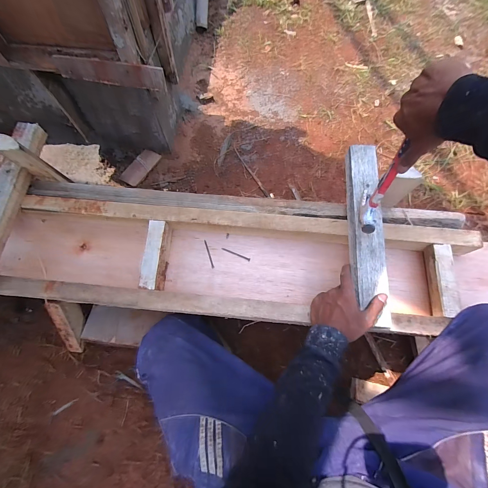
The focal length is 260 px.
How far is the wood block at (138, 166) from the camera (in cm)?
106.0
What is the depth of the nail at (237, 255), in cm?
62.4
